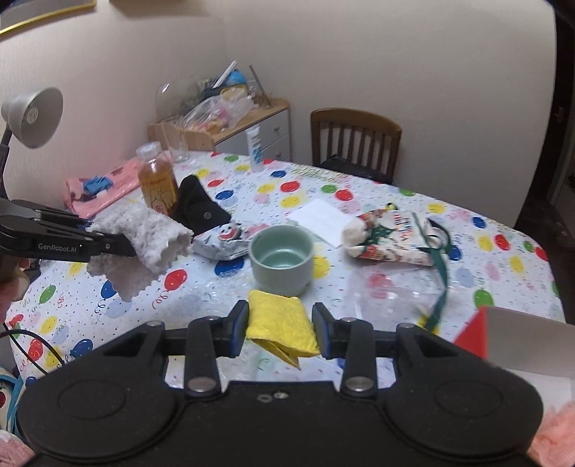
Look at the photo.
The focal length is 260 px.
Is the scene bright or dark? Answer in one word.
Bright
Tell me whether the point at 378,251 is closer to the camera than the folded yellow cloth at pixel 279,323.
No
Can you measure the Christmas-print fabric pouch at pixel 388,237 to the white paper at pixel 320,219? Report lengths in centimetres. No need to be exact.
Approximately 14 cm
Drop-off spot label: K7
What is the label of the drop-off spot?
The drop-off spot is labelled K7.
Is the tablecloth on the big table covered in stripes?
No, the tablecloth is covered in colourful dots, not stripes.
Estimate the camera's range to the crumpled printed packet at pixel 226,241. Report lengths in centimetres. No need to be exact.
Approximately 44 cm
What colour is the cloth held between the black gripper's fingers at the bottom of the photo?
The cloth in the gripper is yellow.
